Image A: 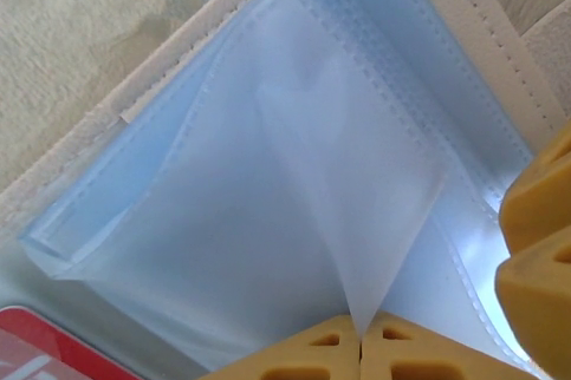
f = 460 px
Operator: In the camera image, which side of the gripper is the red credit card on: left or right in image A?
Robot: Left
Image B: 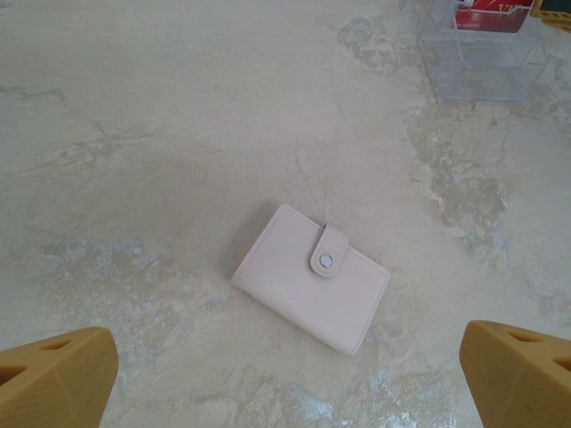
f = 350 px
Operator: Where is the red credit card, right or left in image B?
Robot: Right
